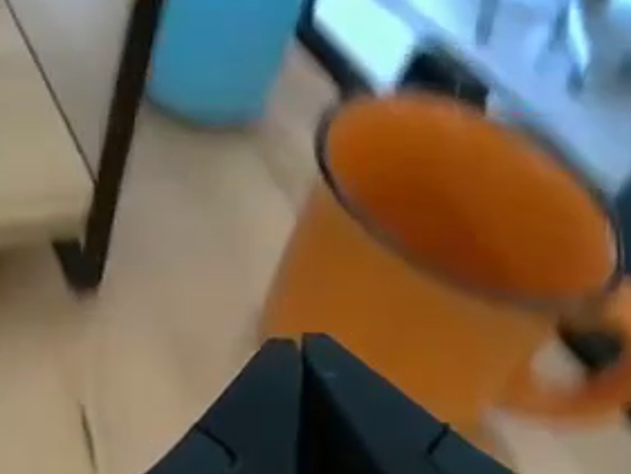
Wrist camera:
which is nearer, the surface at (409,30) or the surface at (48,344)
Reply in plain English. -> The surface at (48,344) is the nearer one.
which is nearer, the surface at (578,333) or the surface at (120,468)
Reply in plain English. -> The surface at (120,468) is the nearer one.
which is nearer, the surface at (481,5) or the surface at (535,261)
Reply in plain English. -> The surface at (535,261) is the nearer one.
